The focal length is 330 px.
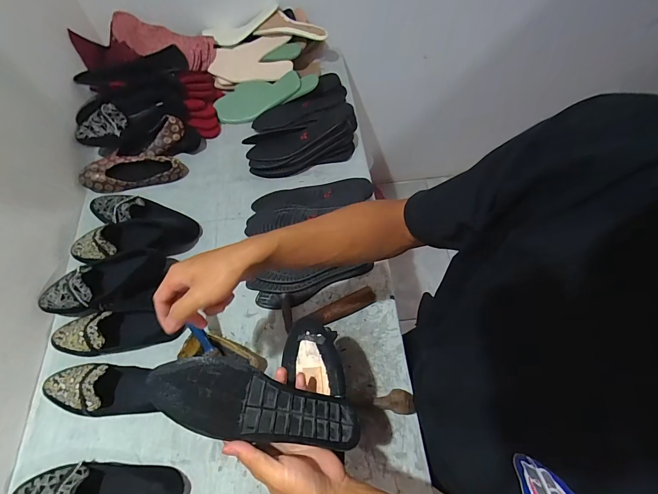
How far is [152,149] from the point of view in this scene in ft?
2.617

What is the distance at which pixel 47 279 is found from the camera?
2.216 ft

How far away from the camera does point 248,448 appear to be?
318 mm

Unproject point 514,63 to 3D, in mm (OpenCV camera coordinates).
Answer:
(576, -571, 1036)

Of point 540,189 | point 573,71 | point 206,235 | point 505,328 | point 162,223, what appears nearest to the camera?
point 540,189

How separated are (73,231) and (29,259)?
124mm

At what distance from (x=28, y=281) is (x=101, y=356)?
0.199 m

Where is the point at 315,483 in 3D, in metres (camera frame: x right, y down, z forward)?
(-0.013, 0.225, 0.317)

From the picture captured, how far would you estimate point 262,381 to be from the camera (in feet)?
1.226

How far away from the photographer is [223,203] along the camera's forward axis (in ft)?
2.537

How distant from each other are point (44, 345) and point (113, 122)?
1.614 ft

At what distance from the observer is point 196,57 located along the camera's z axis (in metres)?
0.843

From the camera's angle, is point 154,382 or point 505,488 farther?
point 154,382

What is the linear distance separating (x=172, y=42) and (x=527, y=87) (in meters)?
1.136

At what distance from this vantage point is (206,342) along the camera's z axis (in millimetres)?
590

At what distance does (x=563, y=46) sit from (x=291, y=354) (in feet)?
4.083

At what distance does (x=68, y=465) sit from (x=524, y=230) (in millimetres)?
743

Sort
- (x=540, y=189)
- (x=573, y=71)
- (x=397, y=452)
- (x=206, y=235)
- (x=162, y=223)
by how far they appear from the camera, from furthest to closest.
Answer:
(x=573, y=71) > (x=206, y=235) > (x=162, y=223) > (x=397, y=452) > (x=540, y=189)

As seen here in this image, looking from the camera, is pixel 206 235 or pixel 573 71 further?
pixel 573 71

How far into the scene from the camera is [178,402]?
33.8 centimetres

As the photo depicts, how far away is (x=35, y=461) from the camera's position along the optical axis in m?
0.557

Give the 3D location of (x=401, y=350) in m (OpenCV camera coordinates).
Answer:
(0.134, 0.192, 0.615)

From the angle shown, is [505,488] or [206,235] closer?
[505,488]
